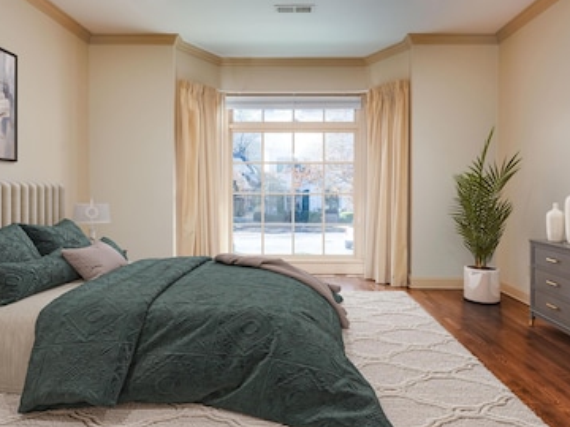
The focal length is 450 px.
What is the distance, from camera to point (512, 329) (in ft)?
11.8

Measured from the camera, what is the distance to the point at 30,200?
3.75 meters

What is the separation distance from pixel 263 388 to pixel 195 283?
2.82ft

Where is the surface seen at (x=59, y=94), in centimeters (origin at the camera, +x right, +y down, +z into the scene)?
(-219, -117, 438)

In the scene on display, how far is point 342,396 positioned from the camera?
206cm

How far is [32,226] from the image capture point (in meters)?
3.33

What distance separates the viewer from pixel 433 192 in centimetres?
498

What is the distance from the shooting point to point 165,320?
2.32 meters

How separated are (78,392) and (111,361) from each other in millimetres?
186

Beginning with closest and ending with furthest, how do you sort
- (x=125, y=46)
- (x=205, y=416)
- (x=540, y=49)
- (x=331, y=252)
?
(x=205, y=416) → (x=540, y=49) → (x=125, y=46) → (x=331, y=252)

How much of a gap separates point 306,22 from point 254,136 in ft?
6.20

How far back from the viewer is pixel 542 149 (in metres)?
4.11

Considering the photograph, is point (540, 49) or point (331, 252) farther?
point (331, 252)

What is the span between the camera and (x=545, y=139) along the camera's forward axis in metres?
4.06

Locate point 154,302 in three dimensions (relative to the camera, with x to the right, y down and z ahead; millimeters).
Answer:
(-692, 472, 2421)

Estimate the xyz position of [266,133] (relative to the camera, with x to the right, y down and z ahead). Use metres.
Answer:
(-0.24, -1.08, 5.99)

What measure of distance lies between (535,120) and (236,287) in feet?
11.0

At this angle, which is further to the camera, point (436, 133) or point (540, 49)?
point (436, 133)

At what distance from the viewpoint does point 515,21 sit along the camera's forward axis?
4.41 meters

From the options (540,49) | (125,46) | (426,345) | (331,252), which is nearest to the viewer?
(426,345)

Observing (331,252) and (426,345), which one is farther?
(331,252)

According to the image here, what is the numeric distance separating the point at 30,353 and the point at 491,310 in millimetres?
3709

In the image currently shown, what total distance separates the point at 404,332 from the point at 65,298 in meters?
2.37
